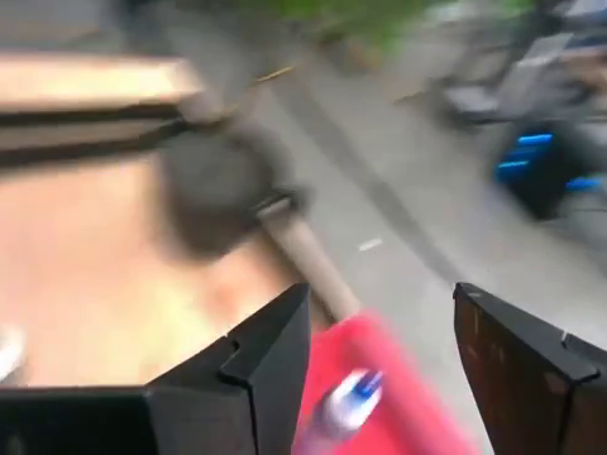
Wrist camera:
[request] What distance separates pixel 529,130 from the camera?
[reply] That's 234.5cm.
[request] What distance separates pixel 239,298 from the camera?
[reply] That's 40.0cm.
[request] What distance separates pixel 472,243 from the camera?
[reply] That's 198.5cm.
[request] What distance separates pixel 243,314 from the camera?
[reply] That's 39.1cm.
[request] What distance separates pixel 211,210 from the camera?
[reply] That's 35.2cm.
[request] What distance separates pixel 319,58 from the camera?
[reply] That's 271.7cm.
